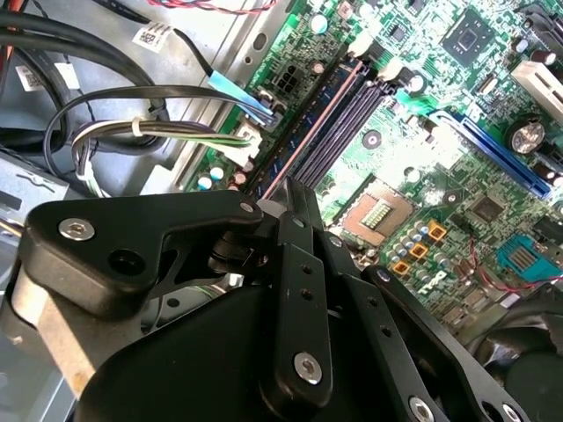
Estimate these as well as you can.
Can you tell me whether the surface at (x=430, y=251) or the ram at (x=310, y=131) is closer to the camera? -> the ram at (x=310, y=131)
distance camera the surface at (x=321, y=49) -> 18.5 cm
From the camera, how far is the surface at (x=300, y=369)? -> 6.2 cm
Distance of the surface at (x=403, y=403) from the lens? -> 6.3 cm
